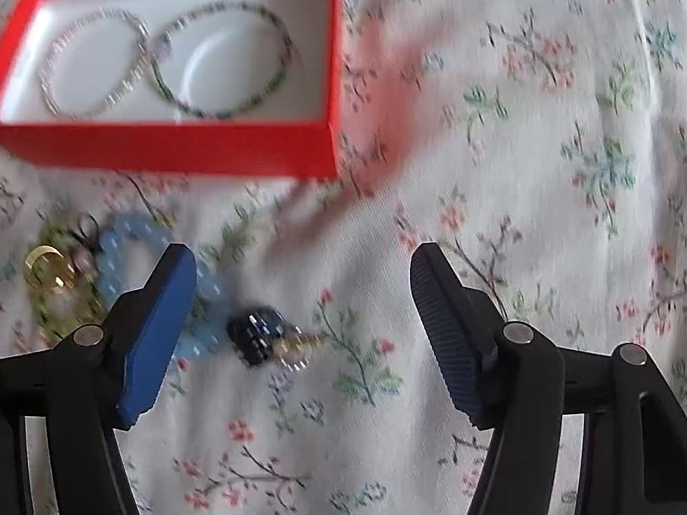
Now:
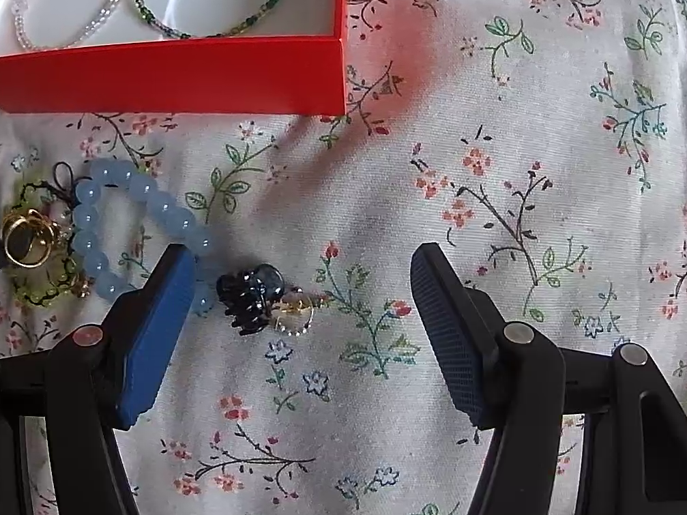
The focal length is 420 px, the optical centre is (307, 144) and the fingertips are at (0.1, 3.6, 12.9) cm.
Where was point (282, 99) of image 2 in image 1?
[283, 167]
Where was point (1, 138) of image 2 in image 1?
[26, 187]
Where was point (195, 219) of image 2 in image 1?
[208, 268]
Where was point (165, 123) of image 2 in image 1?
[181, 186]
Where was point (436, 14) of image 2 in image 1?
[419, 86]
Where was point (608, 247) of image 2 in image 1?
[575, 289]
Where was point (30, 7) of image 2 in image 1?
[57, 74]
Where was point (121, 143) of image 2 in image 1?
[141, 200]
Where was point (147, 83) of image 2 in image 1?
[165, 153]
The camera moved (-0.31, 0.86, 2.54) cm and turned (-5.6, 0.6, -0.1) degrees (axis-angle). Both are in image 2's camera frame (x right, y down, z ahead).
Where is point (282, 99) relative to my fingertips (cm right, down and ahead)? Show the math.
Match in image 1: (283, 167)
Lens distortion: small
Corrected for the turn = (283, 167) rotated by (5.6, -0.6, 0.1) degrees = (279, 126)
Disparity in y = 126 − 99 = 27 px
Pixels from centre = 126 − 144 = -18 px
Depth = (focal length × move down − pixels from centre × move ahead) ÷ disparity = (420 × 0.86 − (-18) × 2.54) ÷ 27 = (361.2 − (-45.72)) ÷ 27 = 406.92 ÷ 27 = 15.1 cm
Right of the camera = (x − centre x) × depth ÷ focal length = (282 − 307) × 15.1 ÷ 420 = -0.9 cm
Down from the camera = (y − centre y) × depth ÷ focal length = (99 − 144) × 15.1 ÷ 420 = -1.6 cm
Offset = (right, down, depth) − fingertips = (-0.9, -1.6, 15.1) − (0.1, 3.6, 12.9) = (-1.0, -5.2, 2.2) cm
If I closed now, would that point be between the fingertips? no
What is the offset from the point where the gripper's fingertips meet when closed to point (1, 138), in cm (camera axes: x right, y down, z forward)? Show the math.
Match in image 1: (26, 187)
Lens distortion: too large to triangulate
Depth ≈ 17.9 cm
Right of the camera ≈ -16.2 cm
Down from the camera ≈ -0.4 cm
Offset = (right, down, depth) − fingertips = (-16.2, -0.4, 17.9) − (0.1, 3.6, 12.9) = (-16.3, -4.0, 5.0) cm
If I closed now, would that point be between the fingertips? no
